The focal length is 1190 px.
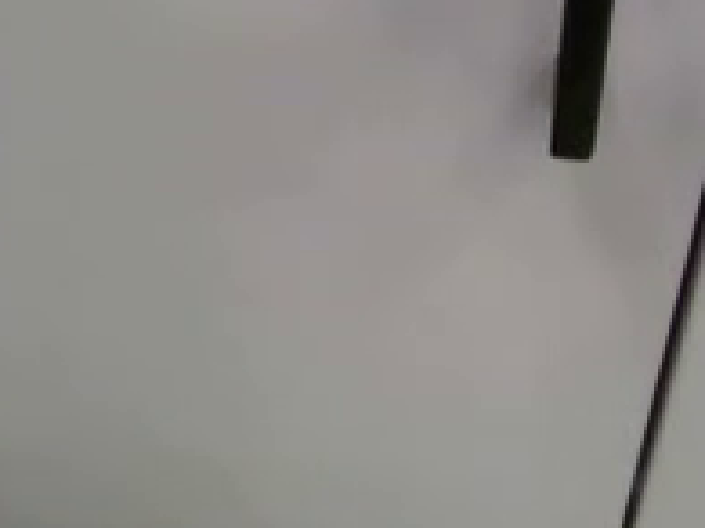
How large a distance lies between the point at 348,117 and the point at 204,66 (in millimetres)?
38

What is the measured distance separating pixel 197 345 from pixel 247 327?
2.0 cm

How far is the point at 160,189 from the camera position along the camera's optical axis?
1.053 ft

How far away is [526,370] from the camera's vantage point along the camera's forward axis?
345 millimetres

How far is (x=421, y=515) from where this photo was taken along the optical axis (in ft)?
1.330

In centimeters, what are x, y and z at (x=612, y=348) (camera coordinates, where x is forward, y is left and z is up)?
(33.2, -7.2, -2.3)

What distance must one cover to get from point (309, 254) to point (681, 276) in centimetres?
10.0

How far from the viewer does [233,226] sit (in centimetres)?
32.5

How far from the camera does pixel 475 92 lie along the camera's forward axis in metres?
0.277

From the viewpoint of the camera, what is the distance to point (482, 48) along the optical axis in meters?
0.268

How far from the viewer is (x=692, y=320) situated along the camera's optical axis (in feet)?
1.043

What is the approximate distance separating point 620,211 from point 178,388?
0.522ft

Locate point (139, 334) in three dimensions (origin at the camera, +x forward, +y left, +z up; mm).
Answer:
(368, 65, -21)

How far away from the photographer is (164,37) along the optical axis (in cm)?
28.3

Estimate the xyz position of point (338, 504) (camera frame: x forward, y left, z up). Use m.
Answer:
(0.411, 0.005, -0.080)

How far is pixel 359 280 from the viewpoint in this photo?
331 millimetres

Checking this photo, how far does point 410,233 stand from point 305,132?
1.62 inches

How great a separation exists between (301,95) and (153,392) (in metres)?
0.138
